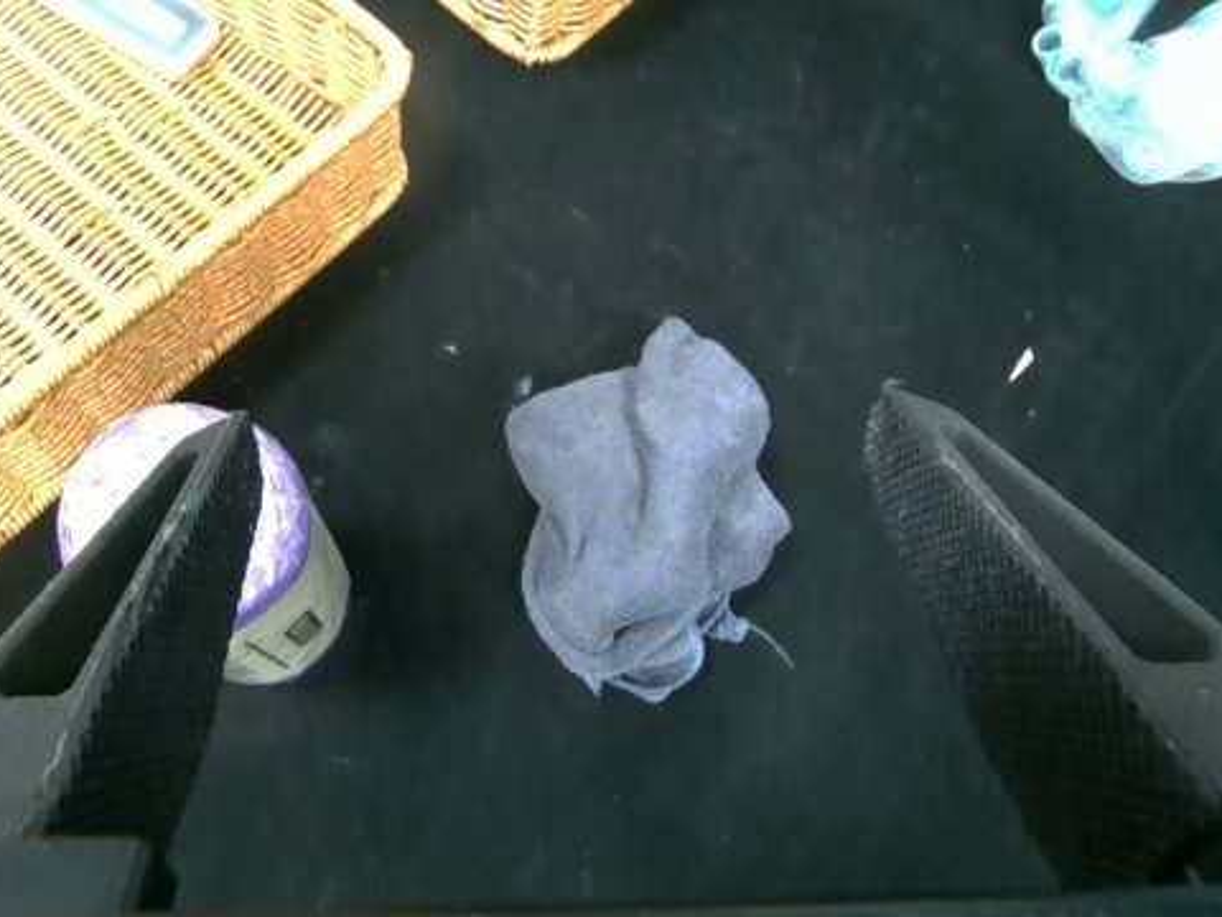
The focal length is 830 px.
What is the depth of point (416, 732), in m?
0.29
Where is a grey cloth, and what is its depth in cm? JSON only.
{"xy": [660, 526], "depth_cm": 26.7}
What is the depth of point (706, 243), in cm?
37.9
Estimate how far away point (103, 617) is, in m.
0.08
